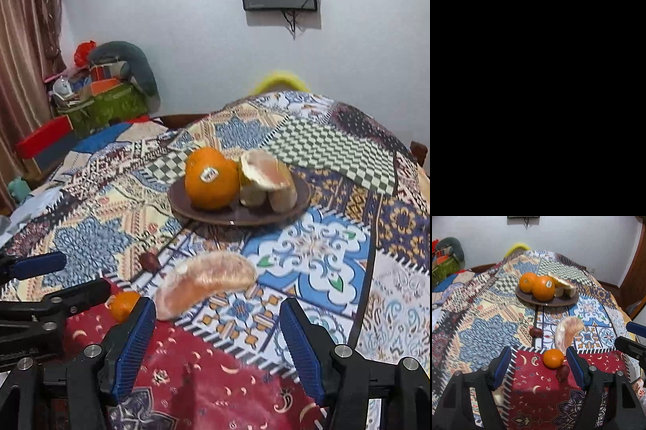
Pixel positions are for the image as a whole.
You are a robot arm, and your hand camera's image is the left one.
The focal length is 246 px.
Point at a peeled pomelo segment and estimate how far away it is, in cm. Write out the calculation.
Position in the image: (208, 283)
Endpoints: (191, 257), (208, 297)
Apparent size = √((208 - 191)² + (297 - 257)²) = 43 px
Real size ≈ 4.1 cm
Depth = focal length · real size / apparent size = 246 · 4.1 / 43 = 23.5 cm
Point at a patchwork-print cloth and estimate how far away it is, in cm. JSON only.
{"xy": [310, 254], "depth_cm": 24.0}
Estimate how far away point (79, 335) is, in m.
0.191
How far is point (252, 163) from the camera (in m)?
0.279
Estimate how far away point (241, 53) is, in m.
1.116
